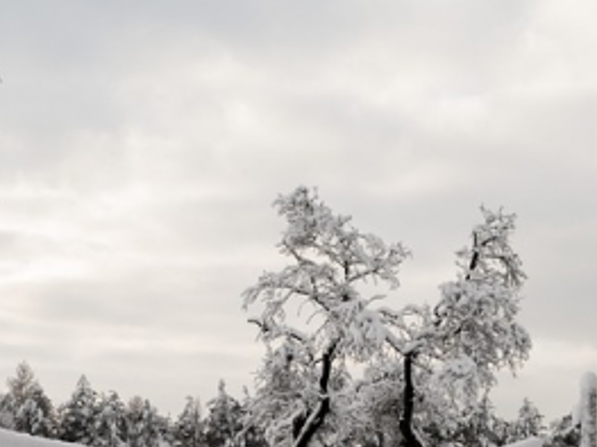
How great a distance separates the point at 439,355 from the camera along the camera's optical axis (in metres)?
28.6

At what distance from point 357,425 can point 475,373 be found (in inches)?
197

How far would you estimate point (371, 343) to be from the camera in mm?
27679

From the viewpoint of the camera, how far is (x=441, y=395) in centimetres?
2947

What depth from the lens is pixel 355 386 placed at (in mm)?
31153

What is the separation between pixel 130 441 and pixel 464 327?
38.9 meters

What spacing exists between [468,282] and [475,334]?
1474 mm

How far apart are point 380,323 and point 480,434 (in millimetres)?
26620

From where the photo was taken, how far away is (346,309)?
1094 inches

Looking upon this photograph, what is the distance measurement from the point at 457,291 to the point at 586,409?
2132cm

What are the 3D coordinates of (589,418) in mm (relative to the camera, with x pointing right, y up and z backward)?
(2078, -1412, -7530)

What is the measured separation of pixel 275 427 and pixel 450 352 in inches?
221

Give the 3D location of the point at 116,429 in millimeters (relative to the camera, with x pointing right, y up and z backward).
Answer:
(-11081, -12666, -60507)

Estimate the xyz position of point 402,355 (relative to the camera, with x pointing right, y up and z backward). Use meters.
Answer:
(2.95, -3.78, -29.26)

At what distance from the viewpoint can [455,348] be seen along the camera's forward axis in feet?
94.0

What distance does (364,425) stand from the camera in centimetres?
3123

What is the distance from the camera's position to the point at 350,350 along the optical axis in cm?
2805

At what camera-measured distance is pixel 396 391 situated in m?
30.6
